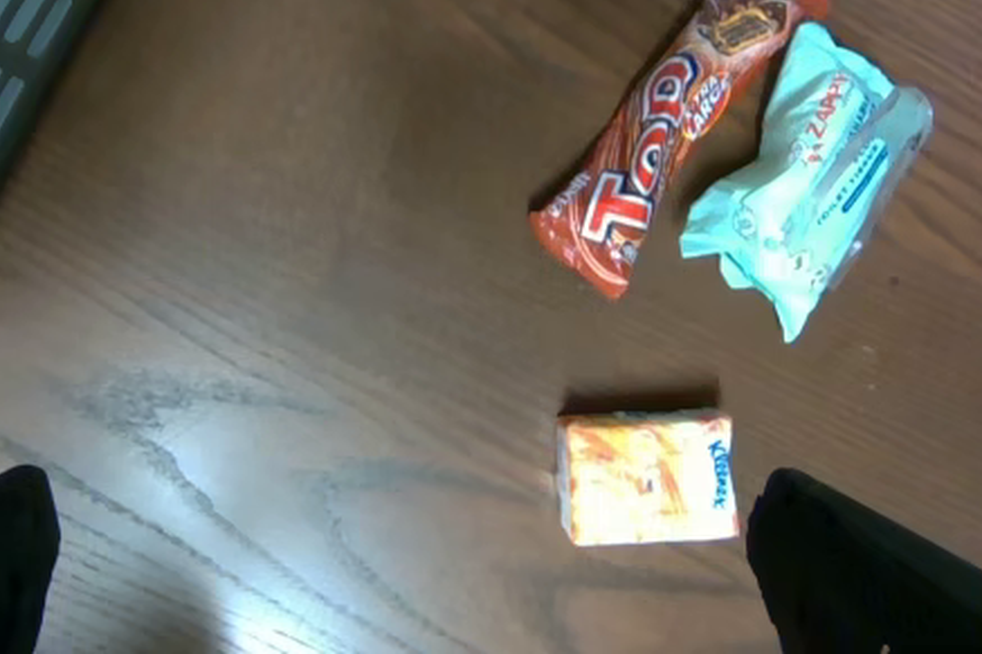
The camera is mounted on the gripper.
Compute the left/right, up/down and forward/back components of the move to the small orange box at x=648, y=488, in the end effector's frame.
right 10.5 centimeters, then down 15.3 centimeters, then forward 16.1 centimeters
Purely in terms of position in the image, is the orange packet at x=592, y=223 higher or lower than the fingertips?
higher
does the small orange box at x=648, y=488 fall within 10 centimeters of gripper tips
no
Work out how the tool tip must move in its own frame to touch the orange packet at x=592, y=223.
right 8.2 centimeters, then down 5.5 centimeters, then forward 21.6 centimeters
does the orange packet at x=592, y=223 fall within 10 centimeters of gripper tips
no
